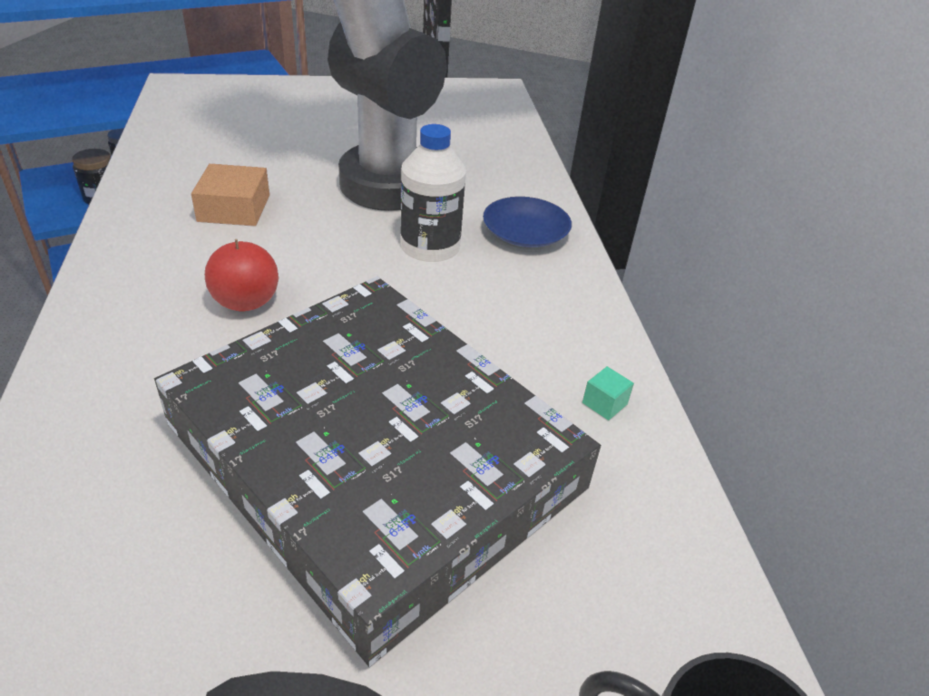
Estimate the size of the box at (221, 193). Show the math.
True span ≈ 8.2 cm
Edges: (192, 191), (268, 197)
Span in the image = √((268 - 192)² + (197 - 191)²) = 76 px
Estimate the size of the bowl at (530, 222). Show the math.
True span ≈ 9.7 cm
Edges: (484, 222), (571, 222)
Span in the image = 571 - 484 = 87 px
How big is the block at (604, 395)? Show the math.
True span ≈ 3.7 cm
Edges: (595, 411), (619, 374)
Span in the image = √((619 - 595)² + (411 - 374)²) = 44 px
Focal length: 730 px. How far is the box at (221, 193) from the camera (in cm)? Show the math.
Depth = focal length · true span / span in the image = 730 · 8.2 / 76 = 78.8 cm
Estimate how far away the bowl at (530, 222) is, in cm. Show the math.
Depth = focal length · true span / span in the image = 730 · 9.7 / 87 = 81.4 cm
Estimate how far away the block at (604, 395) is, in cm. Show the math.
Depth = focal length · true span / span in the image = 730 · 3.7 / 44 = 61.4 cm
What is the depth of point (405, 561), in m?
0.447
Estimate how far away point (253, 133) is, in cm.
96.5
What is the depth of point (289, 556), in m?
0.476
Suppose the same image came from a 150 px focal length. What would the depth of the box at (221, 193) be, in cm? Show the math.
Depth = focal length · true span / span in the image = 150 · 8.2 / 76 = 16.2 cm
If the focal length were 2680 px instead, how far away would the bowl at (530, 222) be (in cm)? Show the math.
Depth = focal length · true span / span in the image = 2680 · 9.7 / 87 = 298.8 cm
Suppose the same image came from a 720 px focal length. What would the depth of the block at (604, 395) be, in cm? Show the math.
Depth = focal length · true span / span in the image = 720 · 3.7 / 44 = 60.5 cm
